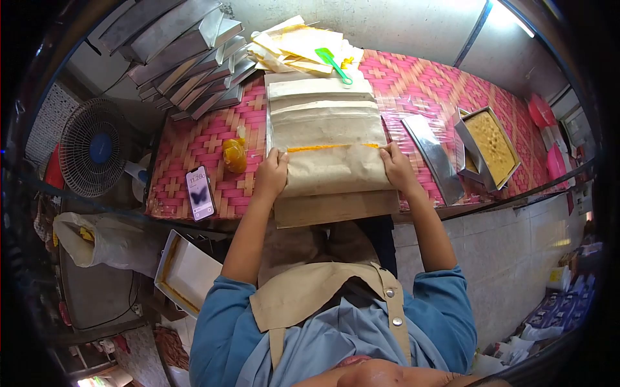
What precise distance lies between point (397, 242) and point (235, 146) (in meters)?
1.05

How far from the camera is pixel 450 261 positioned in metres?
0.31

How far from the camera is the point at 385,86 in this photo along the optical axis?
1.778 ft

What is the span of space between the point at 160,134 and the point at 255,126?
38.6cm

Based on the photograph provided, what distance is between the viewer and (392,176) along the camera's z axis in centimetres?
39.9

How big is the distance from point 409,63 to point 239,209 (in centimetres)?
79.3

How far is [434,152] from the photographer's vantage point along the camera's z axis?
18.83 inches

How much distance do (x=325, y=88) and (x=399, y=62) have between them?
14.42 inches

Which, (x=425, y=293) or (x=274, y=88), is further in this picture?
(x=274, y=88)

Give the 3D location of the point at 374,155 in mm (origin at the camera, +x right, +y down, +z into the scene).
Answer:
(152, -81, 423)

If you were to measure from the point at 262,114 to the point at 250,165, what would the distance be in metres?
0.16

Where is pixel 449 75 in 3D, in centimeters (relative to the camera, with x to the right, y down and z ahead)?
(60.3, -49.3, 56.0)

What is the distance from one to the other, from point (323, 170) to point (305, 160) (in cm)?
5.1

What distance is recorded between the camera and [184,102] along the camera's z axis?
43.8cm

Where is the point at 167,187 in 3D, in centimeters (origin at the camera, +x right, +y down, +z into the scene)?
(-42.2, -1.3, 49.7)

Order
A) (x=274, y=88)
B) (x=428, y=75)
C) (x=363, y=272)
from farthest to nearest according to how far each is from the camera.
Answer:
1. (x=428, y=75)
2. (x=274, y=88)
3. (x=363, y=272)

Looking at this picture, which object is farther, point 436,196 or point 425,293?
point 436,196

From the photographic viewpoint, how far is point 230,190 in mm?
485

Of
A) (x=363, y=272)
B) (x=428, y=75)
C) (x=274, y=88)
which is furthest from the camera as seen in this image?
(x=428, y=75)

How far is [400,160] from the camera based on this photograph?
38.7 cm

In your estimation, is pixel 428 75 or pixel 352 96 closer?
pixel 352 96

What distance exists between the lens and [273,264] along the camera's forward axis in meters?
0.50

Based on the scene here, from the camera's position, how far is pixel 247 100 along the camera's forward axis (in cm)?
55.2
